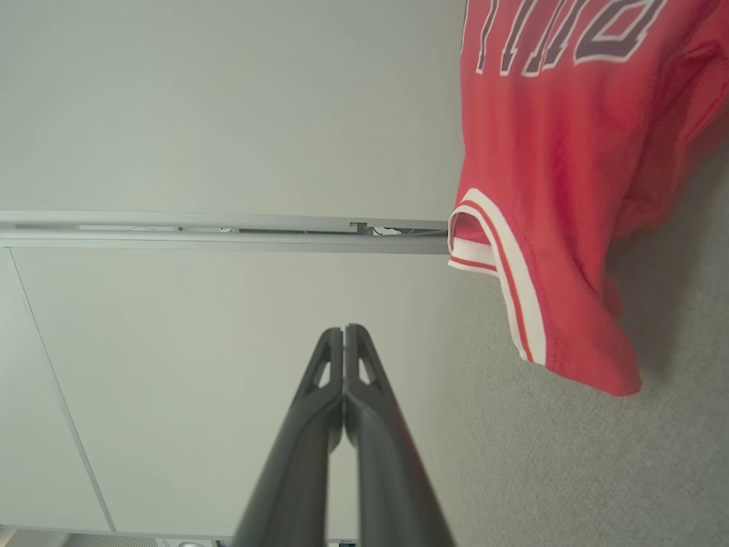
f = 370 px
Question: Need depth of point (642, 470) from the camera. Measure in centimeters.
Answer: 17.9

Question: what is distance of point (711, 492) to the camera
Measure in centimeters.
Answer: 14.6

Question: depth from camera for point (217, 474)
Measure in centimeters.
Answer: 97.0

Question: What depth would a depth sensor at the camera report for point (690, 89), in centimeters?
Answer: 16.1

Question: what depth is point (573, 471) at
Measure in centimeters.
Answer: 22.4

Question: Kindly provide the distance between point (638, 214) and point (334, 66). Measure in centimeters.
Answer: 64.3

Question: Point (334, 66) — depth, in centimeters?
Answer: 69.8

